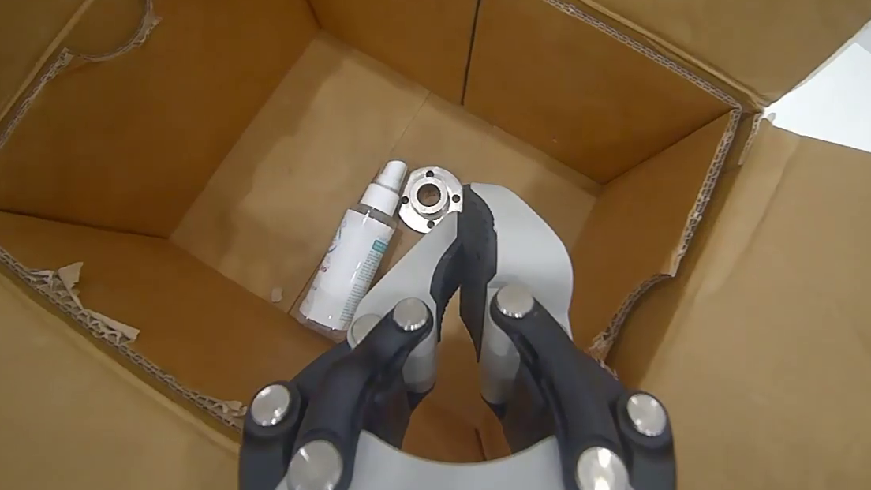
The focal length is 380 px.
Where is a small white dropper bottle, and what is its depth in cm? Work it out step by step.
Location: (349, 264)
Edge pixels: (318, 329), (401, 161)
Size in the image = √((401 − 318)² + (329 − 161)²) = 187 px
Real size ≈ 13.5 cm
Depth = focal length × real size ÷ size in the image = 380 × 13.5 ÷ 187 = 27.4 cm
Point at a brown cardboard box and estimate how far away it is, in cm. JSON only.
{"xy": [566, 10], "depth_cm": 17.9}
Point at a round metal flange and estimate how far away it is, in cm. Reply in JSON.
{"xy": [434, 192], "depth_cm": 30.6}
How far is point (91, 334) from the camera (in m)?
0.140
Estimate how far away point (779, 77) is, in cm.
15.8
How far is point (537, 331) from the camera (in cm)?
8.2
